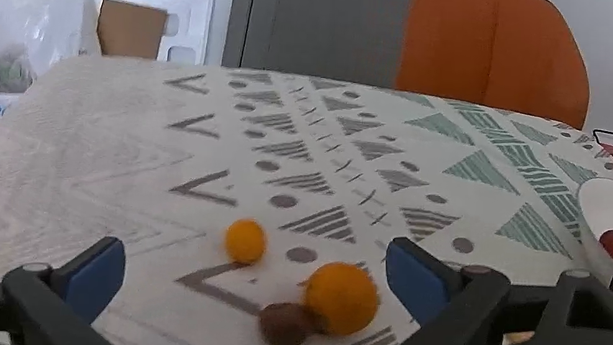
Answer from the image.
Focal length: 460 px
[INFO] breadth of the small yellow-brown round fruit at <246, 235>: 0.9 in.
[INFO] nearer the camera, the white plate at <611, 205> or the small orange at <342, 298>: The small orange.
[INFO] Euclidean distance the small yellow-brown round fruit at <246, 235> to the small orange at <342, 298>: 2.6 in.
